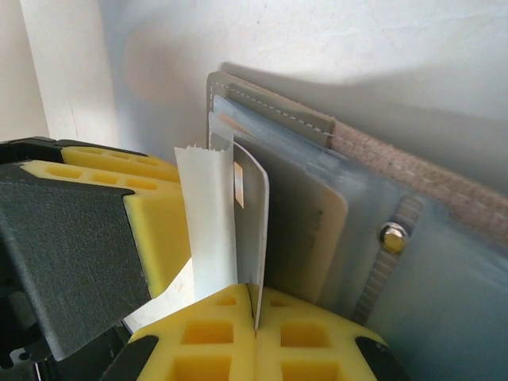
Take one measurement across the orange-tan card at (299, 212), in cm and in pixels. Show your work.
Real span: about 4.1 cm
Edge pixels: (289, 161), (317, 301)
Span in pixels = sqrt((317 - 289)^2 + (301 - 161)^2) = 143 px
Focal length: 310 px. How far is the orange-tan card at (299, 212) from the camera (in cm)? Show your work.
Depth = focal length * real span / span in pixels = 310 * 4.1 / 143 = 8.9 cm
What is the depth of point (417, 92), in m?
0.06
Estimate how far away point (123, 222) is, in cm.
9.1
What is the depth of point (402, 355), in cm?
7.1
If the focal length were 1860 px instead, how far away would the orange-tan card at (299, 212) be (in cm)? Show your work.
Depth = focal length * real span / span in pixels = 1860 * 4.1 / 143 = 53.3 cm
